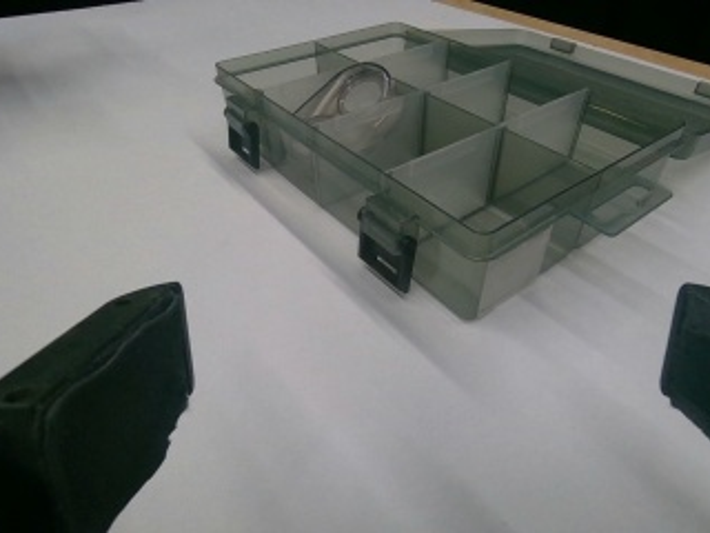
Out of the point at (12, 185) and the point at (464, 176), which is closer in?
Going with the point at (464, 176).
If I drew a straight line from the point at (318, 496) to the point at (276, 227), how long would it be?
Looks like 12.3 cm.
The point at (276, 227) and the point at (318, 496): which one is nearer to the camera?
It's the point at (318, 496).
